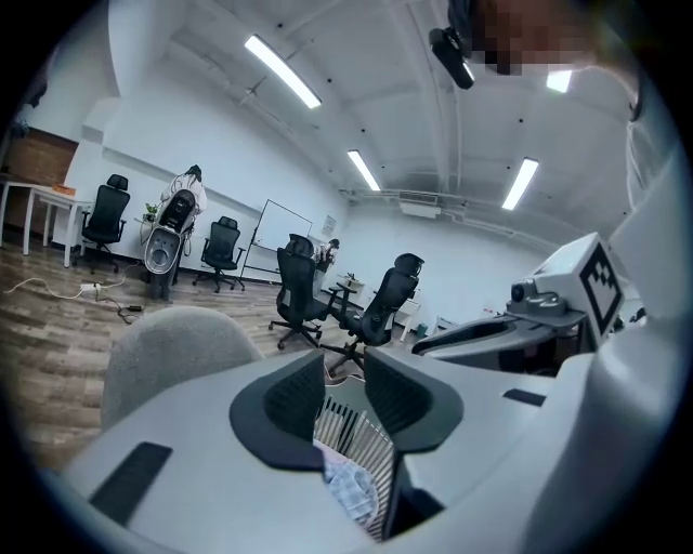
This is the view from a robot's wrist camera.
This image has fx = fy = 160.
What's the spatial distance between the surface at (335, 170) and the surface at (369, 241)? Answer: 202 cm
Compare the depth of the surface at (292, 248) and the surface at (335, 170). Which is farther? Answer: The surface at (335, 170)
I'm checking: the surface at (335, 174) further than 200 cm from the camera? Answer: Yes
Of the surface at (388, 153) and the surface at (468, 265), which has the smaller depth? Answer: The surface at (388, 153)
Does the surface at (251, 335) lie beyond 83 cm of the camera? Answer: Yes
In this picture, how far from the camera is the surface at (369, 241)? Answer: 437 cm
